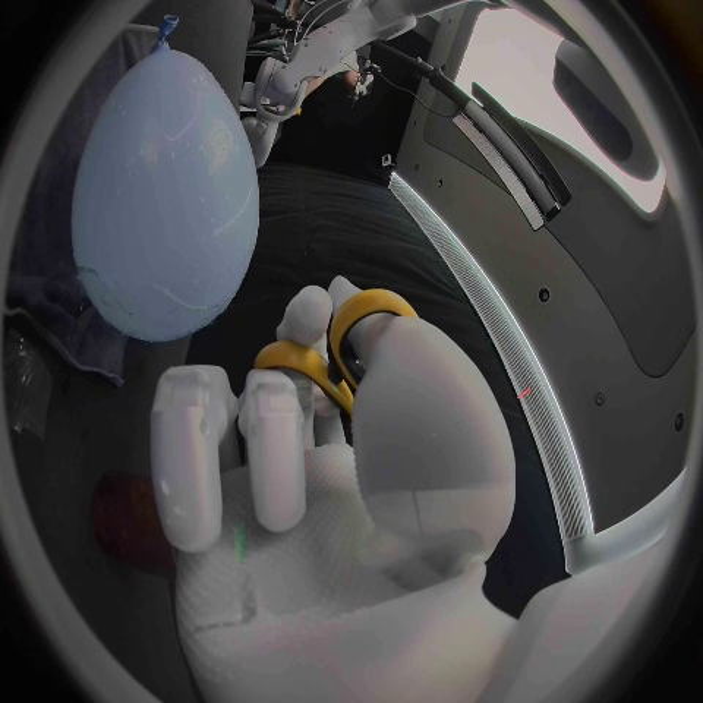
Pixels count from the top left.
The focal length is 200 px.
Point (371, 273) closer than 280 centimetres to the lens?
(A) No (B) Yes

B

Depth comparison between point (463, 177) and point (318, 166): which is farther?
(A) point (463, 177) (B) point (318, 166)

B

Would point (277, 290) be farther from the viewpoint than point (469, 341)?
(A) No (B) Yes

A

Estimate how far from the lens point (214, 324) is.
(A) 221.9 centimetres (B) 67.2 centimetres (C) 100.0 centimetres (D) 149.0 centimetres

B

How far does point (341, 265) lie from the point of view of this shot?
(A) 240.9 centimetres (B) 109.5 centimetres (C) 22.6 centimetres (D) 49.8 centimetres

B

